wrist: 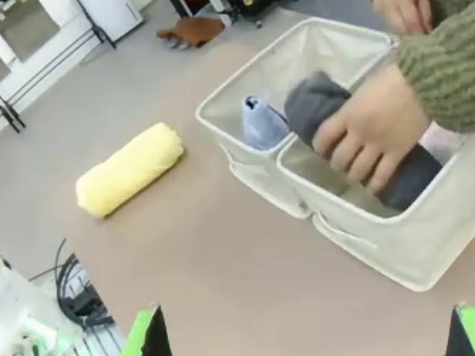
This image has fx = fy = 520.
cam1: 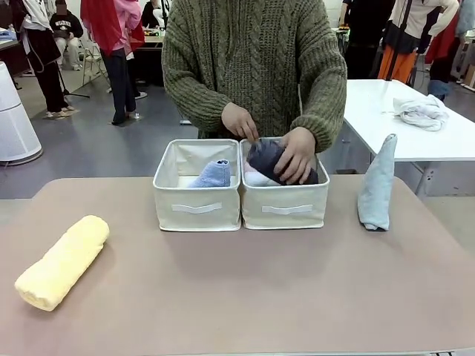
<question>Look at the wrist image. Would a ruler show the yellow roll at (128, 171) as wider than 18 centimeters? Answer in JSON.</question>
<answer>{"answer": false}</answer>
